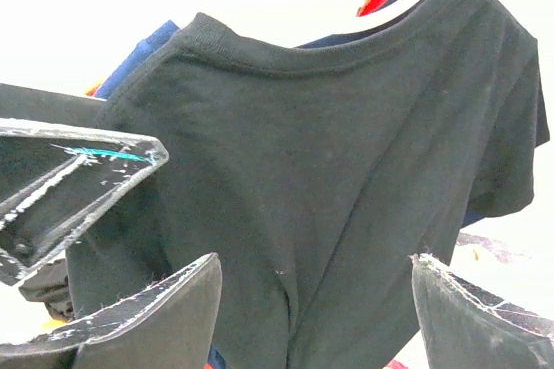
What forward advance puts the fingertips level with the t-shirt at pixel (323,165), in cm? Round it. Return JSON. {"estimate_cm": 15}
